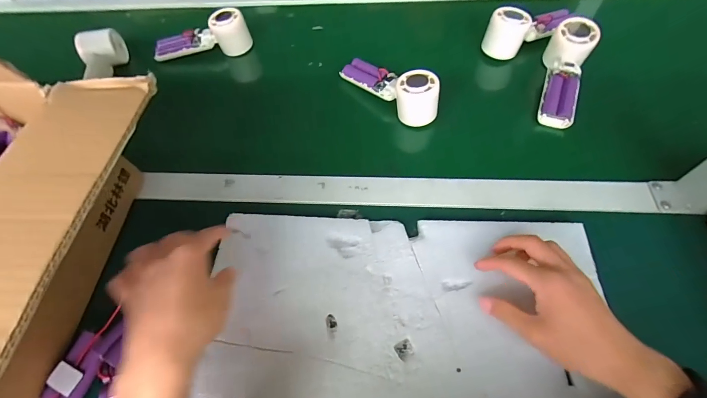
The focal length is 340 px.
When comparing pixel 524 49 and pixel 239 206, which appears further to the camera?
pixel 524 49

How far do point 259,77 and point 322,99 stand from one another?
13.1 centimetres

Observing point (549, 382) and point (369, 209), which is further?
point (369, 209)

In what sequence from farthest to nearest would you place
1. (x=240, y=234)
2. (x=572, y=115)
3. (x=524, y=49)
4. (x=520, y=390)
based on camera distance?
(x=524, y=49)
(x=572, y=115)
(x=240, y=234)
(x=520, y=390)

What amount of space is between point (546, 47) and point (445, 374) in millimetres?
486

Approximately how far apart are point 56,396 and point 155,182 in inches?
9.63

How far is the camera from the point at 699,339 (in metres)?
0.31

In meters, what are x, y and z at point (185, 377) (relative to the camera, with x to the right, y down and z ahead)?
(-0.114, 0.121, 0.228)

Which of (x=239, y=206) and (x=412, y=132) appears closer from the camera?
(x=239, y=206)

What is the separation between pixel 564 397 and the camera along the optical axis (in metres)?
0.29

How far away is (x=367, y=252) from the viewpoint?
371 millimetres

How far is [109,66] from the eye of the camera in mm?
559

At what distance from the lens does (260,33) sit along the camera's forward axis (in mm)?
616

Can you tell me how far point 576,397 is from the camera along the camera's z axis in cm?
28.7

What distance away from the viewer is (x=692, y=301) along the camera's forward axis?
1.071 ft

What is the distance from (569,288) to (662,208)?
21.0cm

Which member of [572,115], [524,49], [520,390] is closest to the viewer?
[520,390]

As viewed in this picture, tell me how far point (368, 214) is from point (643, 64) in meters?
0.41

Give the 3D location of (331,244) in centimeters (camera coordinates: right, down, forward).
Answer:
(-2.4, 5.2, 38.0)

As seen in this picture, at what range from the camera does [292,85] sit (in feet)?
1.91

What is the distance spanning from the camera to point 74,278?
13.74 inches

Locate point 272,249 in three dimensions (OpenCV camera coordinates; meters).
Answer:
(-0.091, 0.057, 0.381)

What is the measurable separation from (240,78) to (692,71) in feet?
2.06
